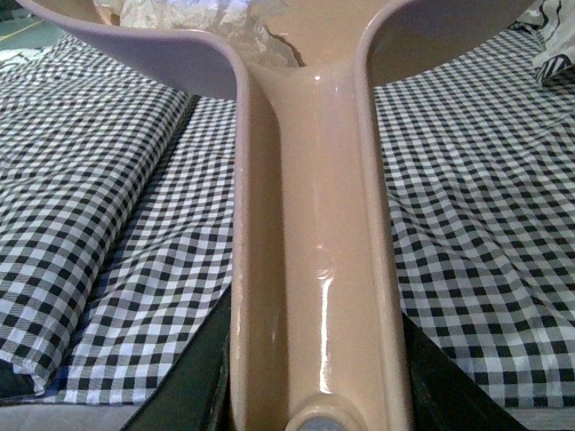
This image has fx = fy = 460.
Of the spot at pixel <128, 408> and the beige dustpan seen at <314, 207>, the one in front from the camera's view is the beige dustpan seen at <314, 207>.
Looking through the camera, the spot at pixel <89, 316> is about 46 cm away.
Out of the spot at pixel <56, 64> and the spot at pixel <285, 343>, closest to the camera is the spot at pixel <285, 343>.
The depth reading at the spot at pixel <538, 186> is 57 cm.
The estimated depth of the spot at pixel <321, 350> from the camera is 9 cm.
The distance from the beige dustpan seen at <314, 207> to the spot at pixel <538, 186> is 56 cm.
